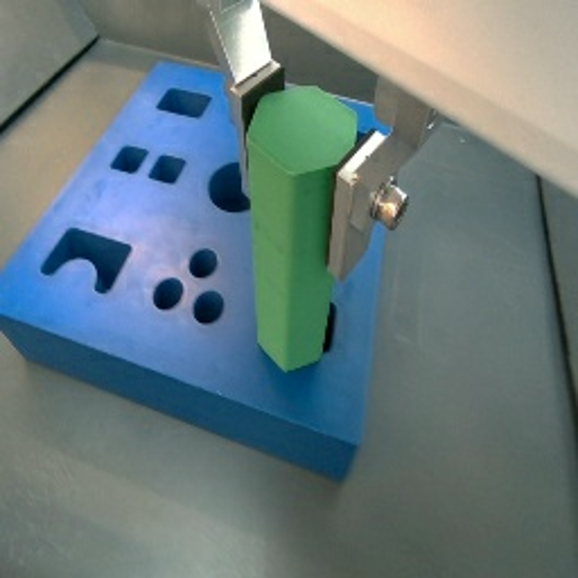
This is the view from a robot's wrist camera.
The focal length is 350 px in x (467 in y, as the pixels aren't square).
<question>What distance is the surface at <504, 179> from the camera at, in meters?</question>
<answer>0.348 m from the camera.</answer>
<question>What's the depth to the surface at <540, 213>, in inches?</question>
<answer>About 12.8 in.</answer>
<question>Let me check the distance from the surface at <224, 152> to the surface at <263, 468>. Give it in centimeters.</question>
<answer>I get 17.8 cm.</answer>
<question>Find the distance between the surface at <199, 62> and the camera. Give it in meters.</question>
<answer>I'd estimate 0.441 m.</answer>
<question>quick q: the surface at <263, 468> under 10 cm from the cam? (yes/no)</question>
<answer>No</answer>
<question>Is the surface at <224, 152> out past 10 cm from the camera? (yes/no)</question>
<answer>Yes</answer>
